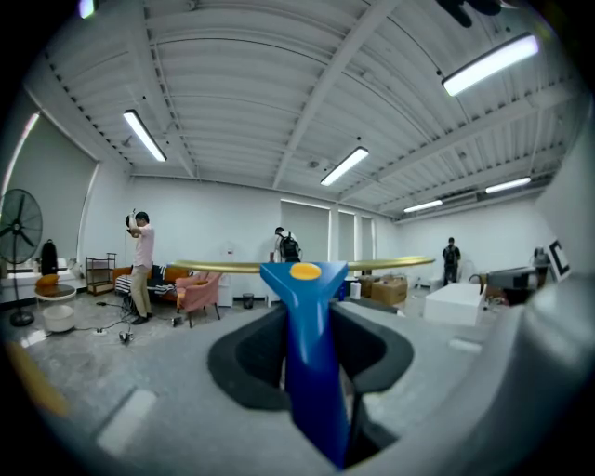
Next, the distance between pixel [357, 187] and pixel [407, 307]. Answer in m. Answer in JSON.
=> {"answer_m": 3.04}
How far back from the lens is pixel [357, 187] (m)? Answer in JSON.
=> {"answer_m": 3.23}
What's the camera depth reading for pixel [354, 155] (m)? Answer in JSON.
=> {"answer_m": 1.80}
